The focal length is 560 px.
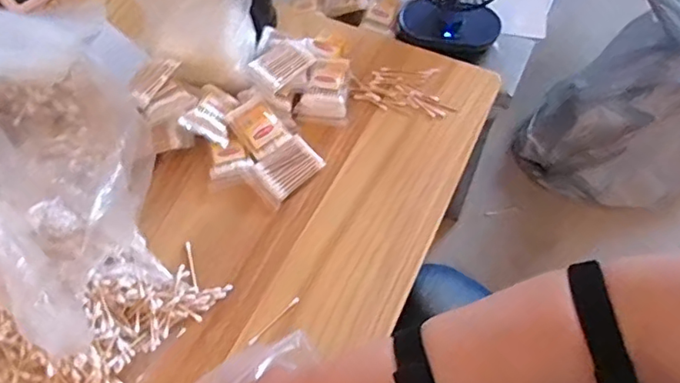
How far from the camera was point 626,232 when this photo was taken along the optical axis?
4.110 ft

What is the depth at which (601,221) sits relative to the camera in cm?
124.8

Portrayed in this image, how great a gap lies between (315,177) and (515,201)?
69.4 cm

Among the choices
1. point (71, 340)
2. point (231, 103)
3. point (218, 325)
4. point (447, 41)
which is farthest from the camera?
point (447, 41)

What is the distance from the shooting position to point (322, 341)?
623 millimetres

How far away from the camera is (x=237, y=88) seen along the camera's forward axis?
753mm

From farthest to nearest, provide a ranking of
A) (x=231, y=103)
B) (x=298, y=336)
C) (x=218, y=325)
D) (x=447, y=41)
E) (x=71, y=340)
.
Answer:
1. (x=447, y=41)
2. (x=231, y=103)
3. (x=218, y=325)
4. (x=71, y=340)
5. (x=298, y=336)

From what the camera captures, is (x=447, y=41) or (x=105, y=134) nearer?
(x=105, y=134)

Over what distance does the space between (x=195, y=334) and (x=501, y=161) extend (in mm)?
861

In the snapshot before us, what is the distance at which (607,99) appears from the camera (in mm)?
1167

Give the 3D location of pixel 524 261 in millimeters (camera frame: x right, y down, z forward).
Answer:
(401, 153, 1229)

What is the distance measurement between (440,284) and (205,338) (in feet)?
0.912

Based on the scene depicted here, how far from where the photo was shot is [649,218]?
49.42 inches

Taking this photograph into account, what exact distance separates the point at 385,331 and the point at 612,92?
811 mm

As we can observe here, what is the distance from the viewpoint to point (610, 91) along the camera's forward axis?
1.160 m

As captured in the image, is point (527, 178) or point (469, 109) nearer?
point (469, 109)

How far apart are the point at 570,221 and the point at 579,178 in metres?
0.099

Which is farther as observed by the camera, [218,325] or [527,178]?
[527,178]

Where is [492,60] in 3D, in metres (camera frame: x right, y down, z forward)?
(0.242, -0.208, 0.896)

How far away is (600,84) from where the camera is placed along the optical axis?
1167mm

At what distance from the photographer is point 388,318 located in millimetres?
646

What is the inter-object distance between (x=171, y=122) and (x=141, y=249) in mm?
159

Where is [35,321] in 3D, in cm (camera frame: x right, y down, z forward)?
(-25.0, 10.6, 46.3)
